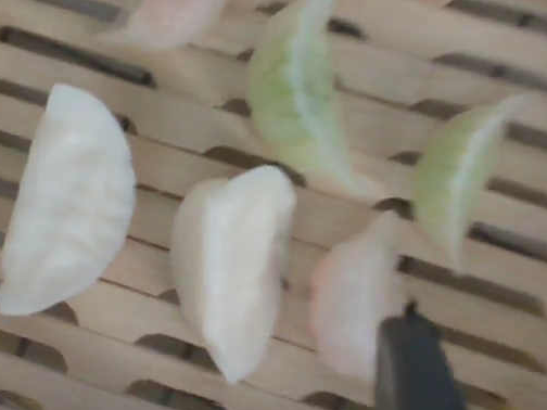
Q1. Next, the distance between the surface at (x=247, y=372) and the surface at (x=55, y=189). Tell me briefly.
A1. Roughly 7.1 centimeters in a straight line.

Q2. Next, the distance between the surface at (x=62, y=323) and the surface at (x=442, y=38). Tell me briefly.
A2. Roughly 12.8 centimeters in a straight line.

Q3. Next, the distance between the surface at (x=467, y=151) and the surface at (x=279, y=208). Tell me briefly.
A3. Roughly 4.9 centimeters in a straight line.

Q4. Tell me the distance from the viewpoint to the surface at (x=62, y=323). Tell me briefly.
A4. I'd say 26.9 centimeters.

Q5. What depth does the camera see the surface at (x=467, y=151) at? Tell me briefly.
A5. 25.1 centimeters, roughly.

